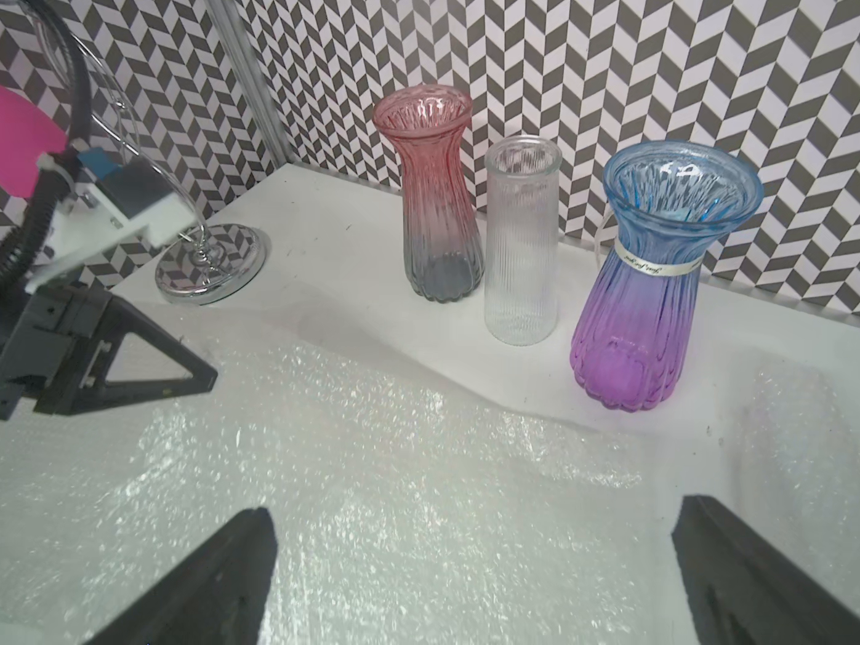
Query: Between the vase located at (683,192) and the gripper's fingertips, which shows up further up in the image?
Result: the vase located at (683,192)
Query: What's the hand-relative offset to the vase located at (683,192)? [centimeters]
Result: right 17.5 centimetres, up 1.2 centimetres and forward 23.3 centimetres
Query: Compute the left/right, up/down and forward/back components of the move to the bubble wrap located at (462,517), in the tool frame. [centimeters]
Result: right 2.0 centimetres, down 23.3 centimetres and forward 17.1 centimetres
